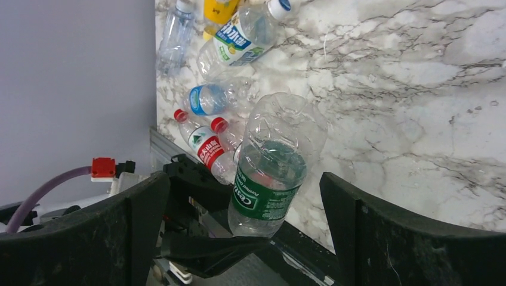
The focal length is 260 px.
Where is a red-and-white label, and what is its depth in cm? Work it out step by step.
Pixel: (203, 140)
Opposite edges: (197, 154), (217, 137)
Apparent span = √((217 - 197)² + (154 - 137)²) = 26 px
Actual span ≈ 5.4 cm
Depth = focal length × actual span / apparent span = 260 × 5.4 / 26 = 54.0 cm
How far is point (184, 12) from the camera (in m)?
0.539
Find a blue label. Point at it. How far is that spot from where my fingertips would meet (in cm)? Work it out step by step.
Where the fingertips would meet: at (243, 176), depth ≈ 14.9 cm
Blue label: at (194, 98), depth ≈ 51.2 cm
Ahead = object depth - fingertip depth = 51.2 - 14.9 = 36.3 cm
Right of the fingertips ≈ -11.3 cm
Down from the fingertips ≈ -11.1 cm
Distance = √(ahead² + right² + down²) = √(36.3² + (-11.3)² + (-11.1)²) = 39.6 cm
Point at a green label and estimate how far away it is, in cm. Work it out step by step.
Pixel: (261, 202)
Opposite edges: (233, 188), (289, 206)
Apparent span = √((289 - 233)² + (206 - 188)²) = 59 px
Actual span ≈ 5.6 cm
Depth = focal length × actual span / apparent span = 260 × 5.6 / 59 = 24.7 cm
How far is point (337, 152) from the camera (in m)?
0.377
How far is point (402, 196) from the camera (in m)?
0.323
